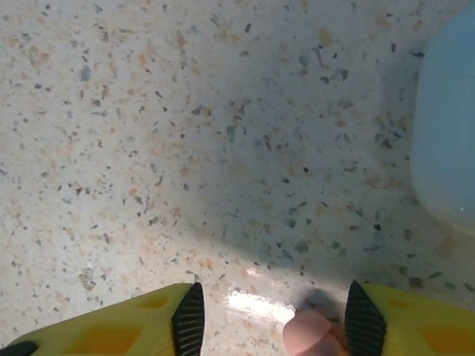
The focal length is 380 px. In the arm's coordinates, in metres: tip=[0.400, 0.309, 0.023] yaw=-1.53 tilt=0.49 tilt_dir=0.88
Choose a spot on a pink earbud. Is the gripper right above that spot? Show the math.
Pink earbud: at (313, 352)
Where the gripper would land: (291, 282)
Gap right in the image ~ 0.008 m
Gap up in the image ~ -0.014 m
Image right, in the arm's axes = (cos(yaw), sin(yaw)) = (cos(-1.53), sin(-1.53)) = (0.041, -0.999)
Image up, in the arm's axes = (-sin(yaw), cos(yaw)) = (0.999, 0.041)
Move = gap right * image right + gap up * image up = 0.008 * (0.041, -0.999) + (-0.014) * (0.999, 0.041) = (-0.014, -0.009) m
Goal = tip + move = (0.400, 0.309) + (-0.014, -0.009) = (0.386, 0.300) m
Length of the move = sqrt((-0.014)**2 + (-0.009)**2) = 0.017 m
Lined up (within 0.02 m)? 0.017 < 0.02, so yes
